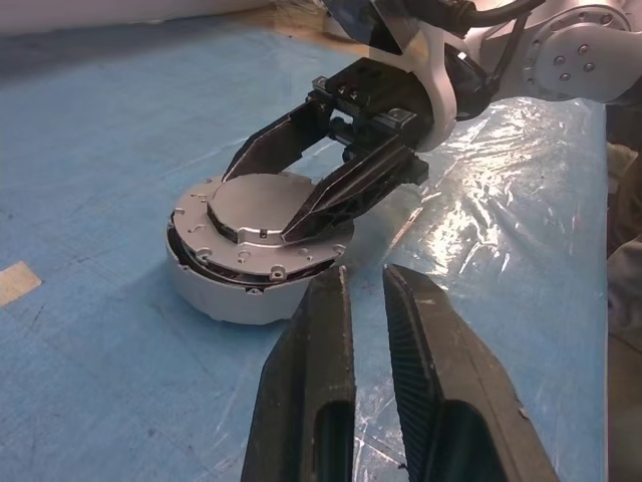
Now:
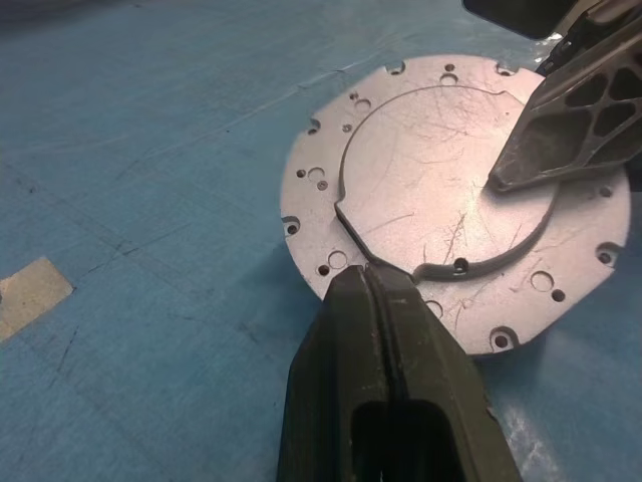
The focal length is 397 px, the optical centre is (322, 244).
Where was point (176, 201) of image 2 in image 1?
[118, 227]
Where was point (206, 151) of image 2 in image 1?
[144, 194]
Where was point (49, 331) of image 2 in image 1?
[25, 306]
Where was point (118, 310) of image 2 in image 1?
[73, 295]
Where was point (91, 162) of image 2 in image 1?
[57, 197]
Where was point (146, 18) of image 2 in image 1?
[108, 82]
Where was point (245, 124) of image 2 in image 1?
[175, 175]
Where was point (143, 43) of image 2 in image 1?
[103, 105]
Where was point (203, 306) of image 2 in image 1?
[129, 293]
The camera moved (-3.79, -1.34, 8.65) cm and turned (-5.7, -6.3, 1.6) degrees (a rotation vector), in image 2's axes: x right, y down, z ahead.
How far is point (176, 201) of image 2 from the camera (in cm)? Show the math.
Match in image 1: (118, 227)
Lens distortion: small
With the camera's turn undone = (118, 227) rotated by (5.7, 6.3, -1.6) degrees = (168, 194)
Shift in x = 168 - 176 = -8 px, too small to triangulate
Depth ≈ 16.9 cm
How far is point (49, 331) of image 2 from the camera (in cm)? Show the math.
Match in image 1: (25, 306)
Lens distortion: small
With the camera's turn undone = (25, 306) rotated by (5.7, 6.3, -1.6) degrees = (92, 270)
Shift in y = 270 - 331 = -61 px
Pixels from centre = 270 - 244 = 26 px
Depth = (focal length · move down - pixels from centre · move ahead) / shift = (397 · (-1.34) - 26 · 8.65) / (-61) = (-531.98 - 224.9) / (-61) = -756.88 / (-61) = 12.4 cm
